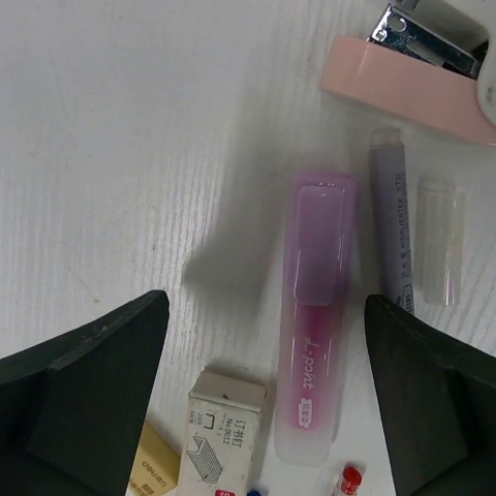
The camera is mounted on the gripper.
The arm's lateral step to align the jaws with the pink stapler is 0.054 metres right.
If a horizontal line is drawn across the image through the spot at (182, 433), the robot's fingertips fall above it.
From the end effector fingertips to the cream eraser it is 0.095 metres.
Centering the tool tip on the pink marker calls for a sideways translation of 0.018 metres right.
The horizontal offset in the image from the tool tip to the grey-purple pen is 0.044 metres right.
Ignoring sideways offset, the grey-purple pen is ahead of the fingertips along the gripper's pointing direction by 0.013 metres.
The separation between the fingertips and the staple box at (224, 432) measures 0.056 metres.
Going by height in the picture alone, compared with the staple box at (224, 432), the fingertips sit higher.
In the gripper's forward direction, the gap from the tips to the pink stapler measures 0.023 metres.
